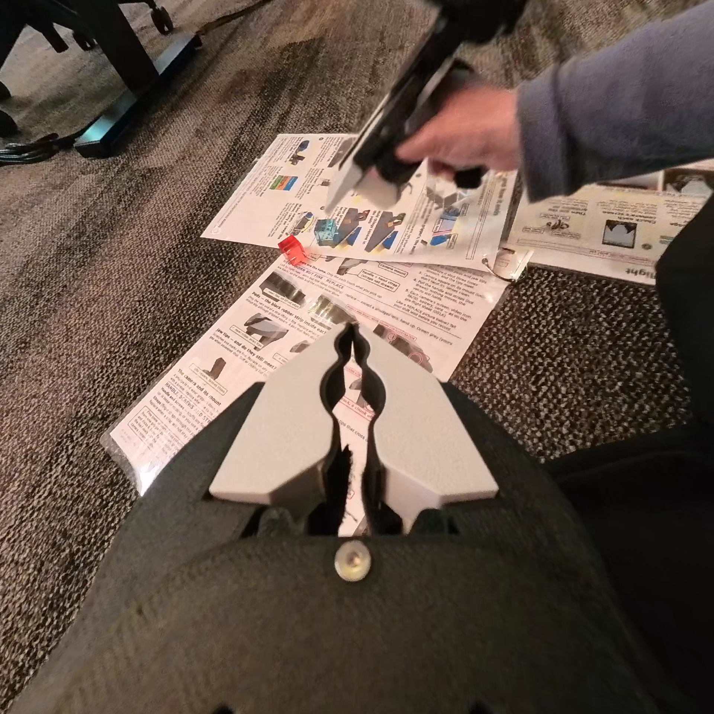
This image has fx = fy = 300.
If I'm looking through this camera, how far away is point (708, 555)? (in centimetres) ~19 centimetres
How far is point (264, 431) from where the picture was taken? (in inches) ~3 inches
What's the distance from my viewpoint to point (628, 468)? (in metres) ~0.22 metres
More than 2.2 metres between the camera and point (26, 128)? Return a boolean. False
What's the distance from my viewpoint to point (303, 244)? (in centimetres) ~42 centimetres
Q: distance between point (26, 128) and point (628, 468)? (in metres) ~1.53 metres
